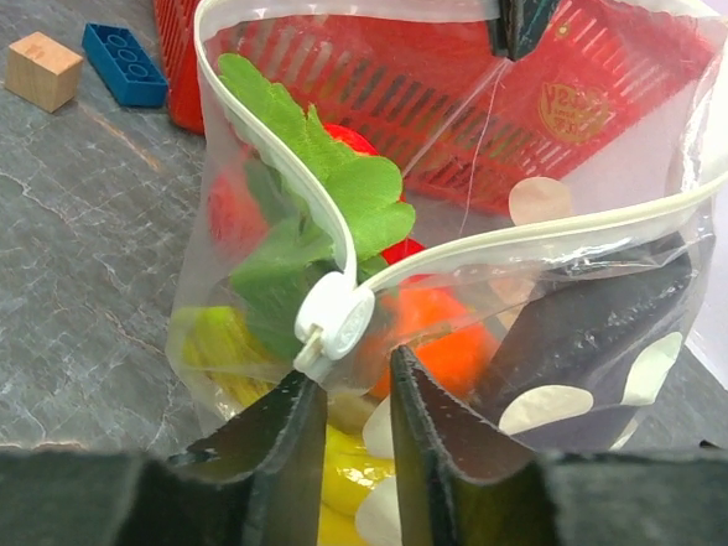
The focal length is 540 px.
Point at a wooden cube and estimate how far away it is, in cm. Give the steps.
Position in the image: (43, 65)
Edges: (26, 99), (58, 42)
Span in the image = √((58 - 26)² + (99 - 42)²) = 65 px
Physical span ≈ 4.0 cm
Depth = focal length × physical span / span in the image = 540 × 4.0 / 65 = 33.2 cm
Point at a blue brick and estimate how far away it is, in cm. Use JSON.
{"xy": [131, 76], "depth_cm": 36.7}
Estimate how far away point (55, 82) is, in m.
0.318
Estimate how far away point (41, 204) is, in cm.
28.8
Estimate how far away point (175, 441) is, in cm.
24.9
